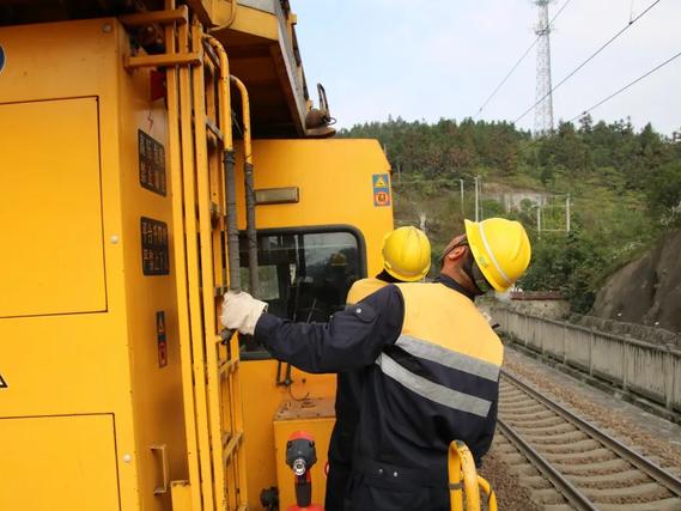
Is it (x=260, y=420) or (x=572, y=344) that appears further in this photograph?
(x=572, y=344)

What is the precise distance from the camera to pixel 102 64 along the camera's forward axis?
2.12 meters

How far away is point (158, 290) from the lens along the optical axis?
2435 mm

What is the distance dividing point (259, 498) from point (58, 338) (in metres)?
2.19

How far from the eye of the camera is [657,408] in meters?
10.0

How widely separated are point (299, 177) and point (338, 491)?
2044 mm

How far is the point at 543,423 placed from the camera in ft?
31.5

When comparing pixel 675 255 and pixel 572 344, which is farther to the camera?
pixel 675 255

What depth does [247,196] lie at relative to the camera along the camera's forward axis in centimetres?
260

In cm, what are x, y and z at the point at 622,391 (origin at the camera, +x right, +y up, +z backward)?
(561, -271, -1145)

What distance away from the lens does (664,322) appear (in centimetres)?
1947

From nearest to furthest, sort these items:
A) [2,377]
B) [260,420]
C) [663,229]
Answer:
1. [2,377]
2. [260,420]
3. [663,229]

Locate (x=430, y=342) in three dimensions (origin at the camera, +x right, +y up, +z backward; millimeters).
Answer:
(373, -363, -2398)

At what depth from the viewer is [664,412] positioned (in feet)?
32.1

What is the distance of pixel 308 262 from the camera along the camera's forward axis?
164 inches

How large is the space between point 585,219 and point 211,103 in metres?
60.1

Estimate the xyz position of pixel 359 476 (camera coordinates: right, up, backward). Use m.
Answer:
(0.08, -0.97, -2.53)

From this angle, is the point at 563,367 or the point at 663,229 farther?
the point at 663,229

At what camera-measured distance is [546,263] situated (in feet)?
107

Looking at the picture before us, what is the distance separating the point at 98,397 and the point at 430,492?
1398 millimetres

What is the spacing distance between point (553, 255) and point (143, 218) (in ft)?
106

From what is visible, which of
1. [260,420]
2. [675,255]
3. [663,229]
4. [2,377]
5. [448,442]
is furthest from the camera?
[663,229]

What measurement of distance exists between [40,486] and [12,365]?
0.45 m
